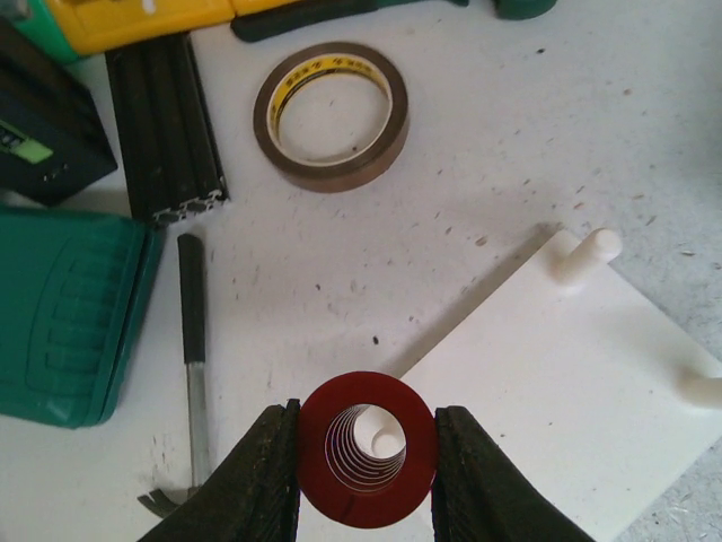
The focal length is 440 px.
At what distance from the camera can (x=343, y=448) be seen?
0.333 ft

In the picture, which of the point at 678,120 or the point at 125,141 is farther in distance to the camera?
the point at 125,141

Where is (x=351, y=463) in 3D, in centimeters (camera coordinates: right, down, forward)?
(-0.4, 4.3, 10.1)

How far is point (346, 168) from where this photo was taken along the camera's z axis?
0.857ft

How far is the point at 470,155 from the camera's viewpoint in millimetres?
271

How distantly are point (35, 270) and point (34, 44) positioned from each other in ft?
0.496

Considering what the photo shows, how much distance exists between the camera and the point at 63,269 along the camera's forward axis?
0.243m

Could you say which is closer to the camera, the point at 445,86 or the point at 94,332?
the point at 94,332

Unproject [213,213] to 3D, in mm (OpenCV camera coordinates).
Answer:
(-102, -41, 289)

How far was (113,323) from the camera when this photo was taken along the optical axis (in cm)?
24.8

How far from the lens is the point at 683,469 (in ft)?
0.698

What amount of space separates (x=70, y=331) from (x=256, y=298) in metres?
0.100

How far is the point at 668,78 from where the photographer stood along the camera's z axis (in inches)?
10.35

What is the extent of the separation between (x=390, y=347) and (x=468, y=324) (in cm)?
4.5

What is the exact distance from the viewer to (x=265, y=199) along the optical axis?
0.286m

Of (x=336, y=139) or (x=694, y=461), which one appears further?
(x=336, y=139)

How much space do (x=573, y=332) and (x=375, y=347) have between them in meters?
0.107
